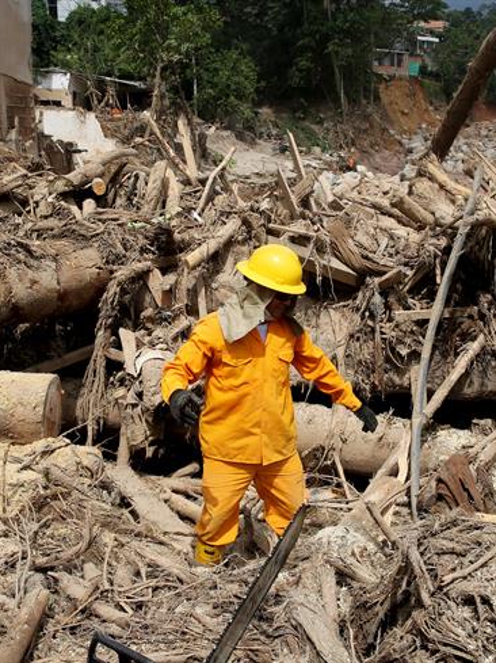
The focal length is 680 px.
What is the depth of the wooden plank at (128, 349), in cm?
535.9
